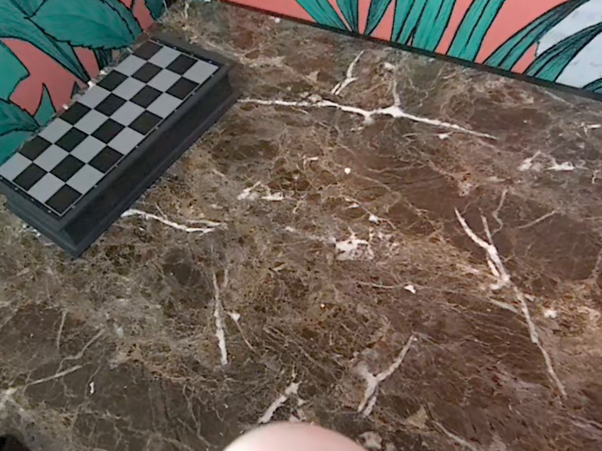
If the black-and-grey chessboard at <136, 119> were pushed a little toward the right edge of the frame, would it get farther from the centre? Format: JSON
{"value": "no"}
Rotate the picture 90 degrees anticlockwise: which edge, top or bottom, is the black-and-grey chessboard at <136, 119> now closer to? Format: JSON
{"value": "bottom"}
